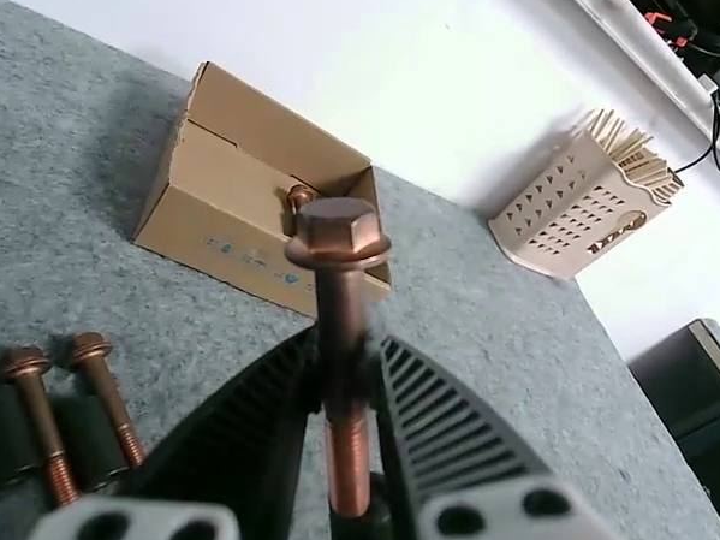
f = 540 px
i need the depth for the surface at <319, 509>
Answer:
270 millimetres, roughly.
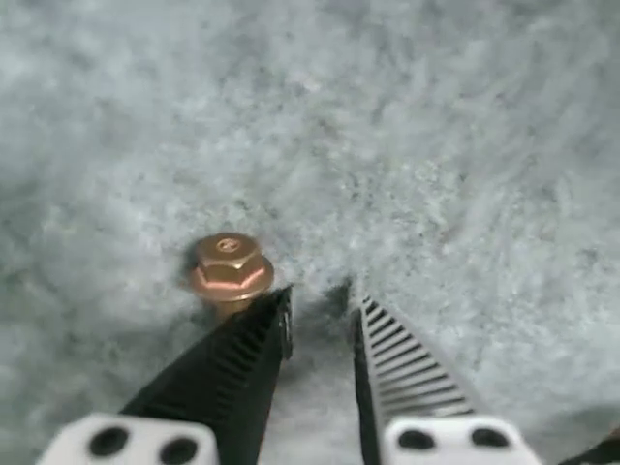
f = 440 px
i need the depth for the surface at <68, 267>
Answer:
104 millimetres, roughly.
